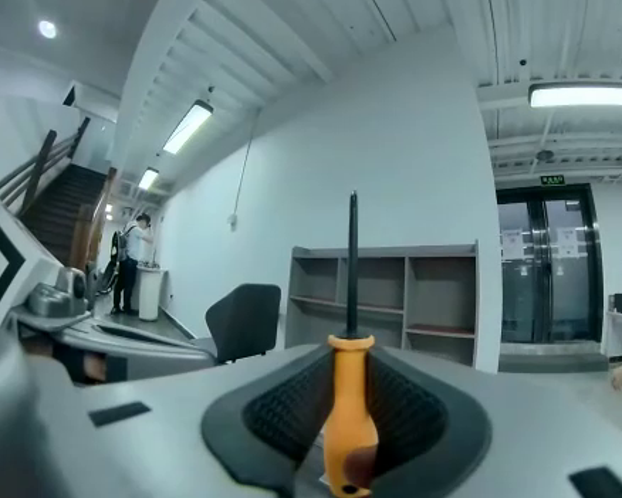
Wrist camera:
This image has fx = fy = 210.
est. distance the spot at pixel <362, 355> to the spot at pixel <262, 216> (m)	1.6
Euclidean the spot at pixel <286, 283>–the spot at pixel <328, 300> (m)	0.4
the spot at pixel <328, 300> range from camera (m)	1.1
sensor-to-spot at pixel <262, 216> distance (m)	1.7
straight-line distance the spot at pixel <217, 168> to the spot at pixel <314, 325> (m)	2.3
